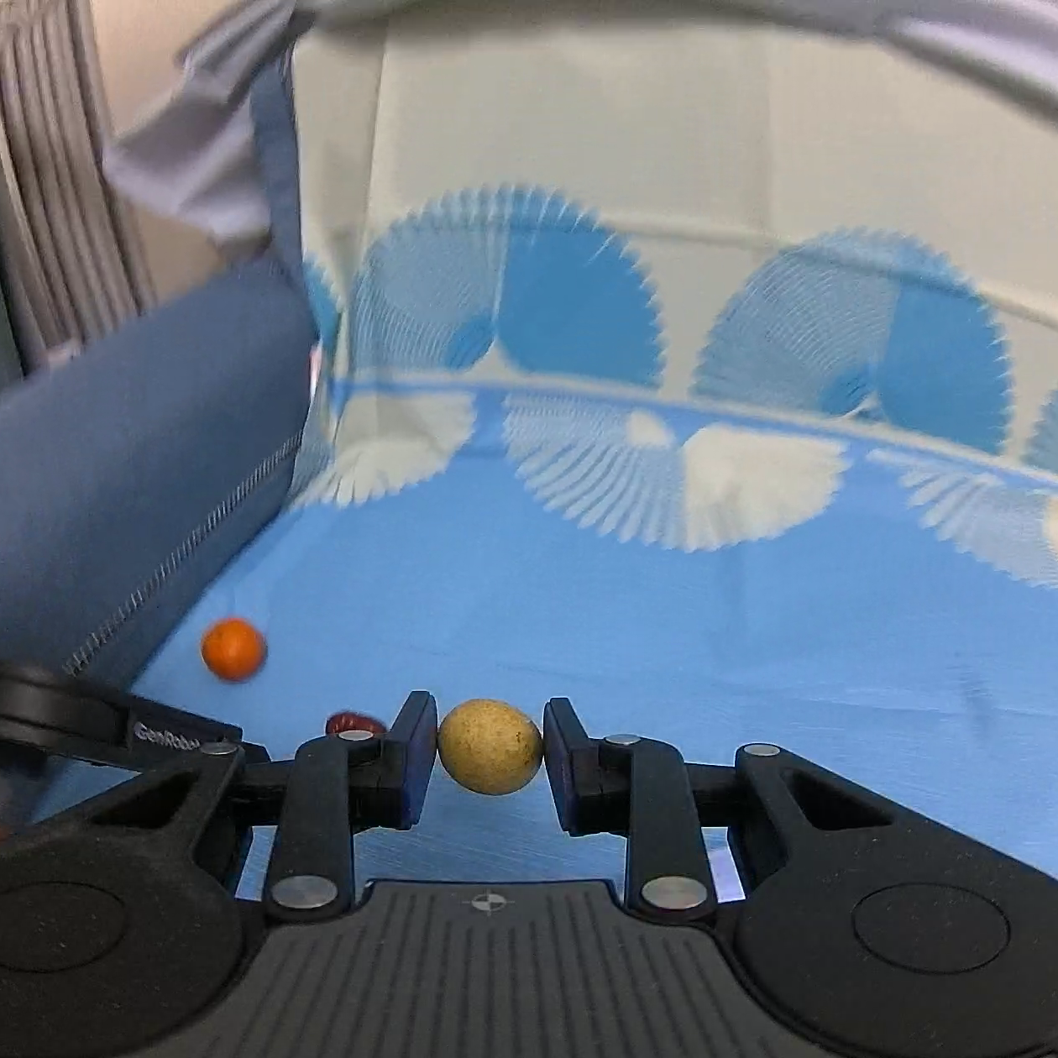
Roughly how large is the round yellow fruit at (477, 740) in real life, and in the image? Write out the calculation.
True size ~ 2.3 cm
Opposite edges: (442, 723), (537, 771)
Size in the image = sqrt((537 - 442)**2 + (771 - 723)**2) = 106 px
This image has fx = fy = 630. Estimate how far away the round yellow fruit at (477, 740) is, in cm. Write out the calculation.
Depth = focal length * true size / size in the image = 630 * 2.3 / 106 = 13.7 cm
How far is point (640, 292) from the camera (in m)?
0.444
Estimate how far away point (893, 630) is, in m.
0.313
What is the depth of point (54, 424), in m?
0.324
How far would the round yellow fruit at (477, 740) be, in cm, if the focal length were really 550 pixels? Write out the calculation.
Depth = focal length * true size / size in the image = 550 * 2.3 / 106 = 11.9 cm
